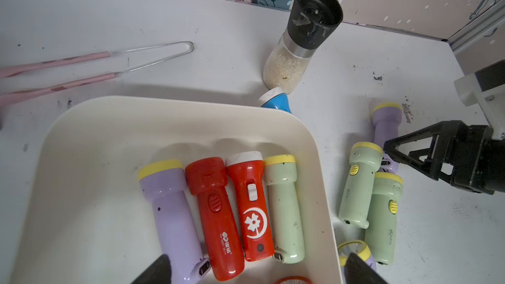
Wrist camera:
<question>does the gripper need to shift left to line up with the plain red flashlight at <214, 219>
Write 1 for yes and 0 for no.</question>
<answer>1</answer>
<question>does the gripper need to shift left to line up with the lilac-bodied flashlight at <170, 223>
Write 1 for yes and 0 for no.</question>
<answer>1</answer>
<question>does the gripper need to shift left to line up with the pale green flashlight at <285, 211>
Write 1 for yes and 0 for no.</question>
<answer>0</answer>
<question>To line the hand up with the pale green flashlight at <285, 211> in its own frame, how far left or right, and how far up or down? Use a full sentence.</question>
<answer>The alignment correction needed for the pale green flashlight at <285, 211> in the gripper's frame is 1 inch right and 3 inches down.</answer>
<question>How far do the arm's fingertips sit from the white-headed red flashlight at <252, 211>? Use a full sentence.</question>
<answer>From the fingertips, the distance to the white-headed red flashlight at <252, 211> comes to 5 inches.</answer>
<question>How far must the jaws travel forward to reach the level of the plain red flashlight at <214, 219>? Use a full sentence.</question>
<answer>In the gripper's forward direction, the gap from the tips to the plain red flashlight at <214, 219> measures 3 inches.</answer>
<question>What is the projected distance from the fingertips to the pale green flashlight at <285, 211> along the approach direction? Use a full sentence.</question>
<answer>Along the gripper's pointing direction, the pale green flashlight at <285, 211> lies ahead of the fingertips by 4 inches.</answer>
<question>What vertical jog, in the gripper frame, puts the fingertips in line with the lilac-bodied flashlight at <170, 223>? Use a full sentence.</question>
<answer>The TCP, moving up or down in the end effector's frame to center on the lilac-bodied flashlight at <170, 223>, needs to go 2 inches down.</answer>
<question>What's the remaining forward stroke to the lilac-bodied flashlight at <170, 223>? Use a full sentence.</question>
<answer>Along the gripper's pointing direction, the lilac-bodied flashlight at <170, 223> lies ahead of the fingertips by 3 inches.</answer>
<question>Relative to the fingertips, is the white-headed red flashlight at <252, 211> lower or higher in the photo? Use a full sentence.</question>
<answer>The white-headed red flashlight at <252, 211> is higher in the photo.</answer>
